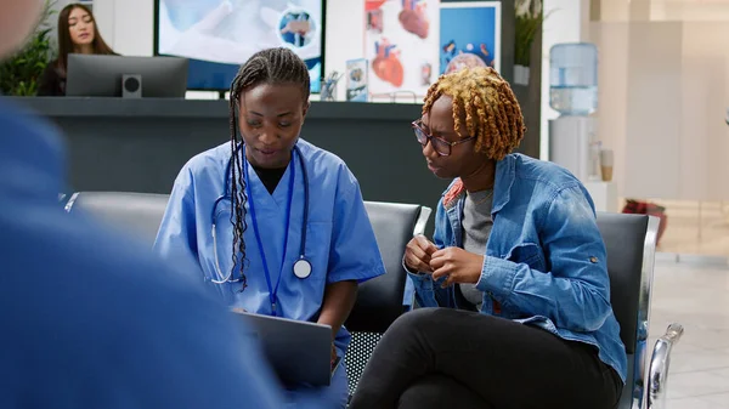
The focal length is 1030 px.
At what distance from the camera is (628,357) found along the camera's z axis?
7.72 feet

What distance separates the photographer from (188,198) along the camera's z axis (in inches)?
87.8

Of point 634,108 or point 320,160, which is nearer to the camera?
point 320,160

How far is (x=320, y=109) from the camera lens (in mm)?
4027

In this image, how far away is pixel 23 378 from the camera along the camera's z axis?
1.08 ft

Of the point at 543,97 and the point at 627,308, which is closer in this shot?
the point at 627,308

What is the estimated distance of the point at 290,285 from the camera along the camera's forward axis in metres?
2.14

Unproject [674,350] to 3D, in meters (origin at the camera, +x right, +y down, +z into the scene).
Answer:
(1.63, 0.77, 5.41)

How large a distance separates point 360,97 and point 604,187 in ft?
8.03

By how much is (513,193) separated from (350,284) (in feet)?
1.30

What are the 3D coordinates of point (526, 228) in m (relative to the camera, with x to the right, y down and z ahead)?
(0.33, 0.05, 2.10)

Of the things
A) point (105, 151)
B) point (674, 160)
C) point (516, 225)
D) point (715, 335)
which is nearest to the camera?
point (516, 225)

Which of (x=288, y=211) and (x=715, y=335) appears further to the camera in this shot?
(x=715, y=335)

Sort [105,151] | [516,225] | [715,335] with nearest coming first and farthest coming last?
[516,225]
[105,151]
[715,335]

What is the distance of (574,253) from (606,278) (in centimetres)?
11

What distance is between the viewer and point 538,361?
204 centimetres

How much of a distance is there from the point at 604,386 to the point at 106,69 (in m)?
3.04

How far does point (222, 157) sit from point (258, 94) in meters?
0.18

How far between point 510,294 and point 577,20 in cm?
624

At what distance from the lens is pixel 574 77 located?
7121mm

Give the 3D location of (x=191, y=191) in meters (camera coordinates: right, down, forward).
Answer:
(-0.38, -0.03, 2.23)

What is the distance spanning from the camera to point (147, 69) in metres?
4.53

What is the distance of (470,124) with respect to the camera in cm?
219
